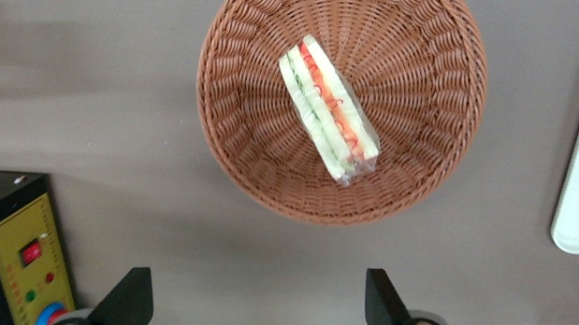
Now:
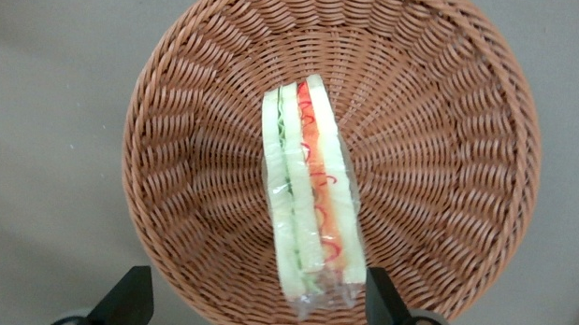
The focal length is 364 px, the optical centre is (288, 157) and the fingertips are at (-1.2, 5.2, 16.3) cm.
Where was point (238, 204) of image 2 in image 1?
[288, 141]
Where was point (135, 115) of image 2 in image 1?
[203, 106]
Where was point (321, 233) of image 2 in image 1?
[343, 135]
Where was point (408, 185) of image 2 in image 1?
[399, 86]
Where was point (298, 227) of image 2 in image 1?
[328, 136]
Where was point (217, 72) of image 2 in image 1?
[242, 57]
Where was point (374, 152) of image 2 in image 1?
[367, 71]
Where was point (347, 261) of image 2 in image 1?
[363, 145]
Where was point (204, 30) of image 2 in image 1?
[225, 34]
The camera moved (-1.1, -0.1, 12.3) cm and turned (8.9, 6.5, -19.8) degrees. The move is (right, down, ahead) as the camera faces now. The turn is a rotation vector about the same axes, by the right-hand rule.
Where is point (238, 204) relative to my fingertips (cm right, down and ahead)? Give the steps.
Same point in image 1: (288, 141)
Lens distortion: small, but the shift is too small to rely on once the turn is undone
Depth ≈ 30.5 cm
Right of the camera = (x - centre x) · depth / focal length = (238 - 288) · 30.5 / 364 = -4.2 cm
Down from the camera = (y - centre y) · depth / focal length = (204 - 157) · 30.5 / 364 = 3.9 cm
Offset = (right, down, depth) - fingertips = (-4.2, 3.9, 30.5) - (-1.2, 5.2, 16.3) = (-3.0, -1.3, 14.2) cm
Between the fingers? no
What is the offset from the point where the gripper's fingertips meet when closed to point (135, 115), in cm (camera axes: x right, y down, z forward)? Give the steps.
Same point in image 1: (203, 106)
Lens distortion: small
Without the rotation = (203, 106) rotated by (-8.9, -6.5, 19.8) degrees = (174, 128)
Disparity in x = 174 - 135 = 39 px
Pixels from centre = 174 - 288 = -114 px
Depth = (focal length · move right - pixels from centre · move ahead) / disparity = (364 · (-1.1) - (-114) · 12.3) / 39 = (-400.4 - (-1402.2)) / 39 = 1001.8 / 39 = 25.7 cm
Right of the camera = (x - centre x) · depth / focal length = (135 - 288) · 25.7 / 364 = -10.8 cm
Down from the camera = (y - centre y) · depth / focal length = (115 - 157) · 25.7 / 364 = -3.0 cm
Offset = (right, down, depth) - fingertips = (-10.8, -3.0, 25.7) - (-1.2, 5.2, 16.3) = (-9.6, -8.2, 9.4) cm
Between the fingers? no
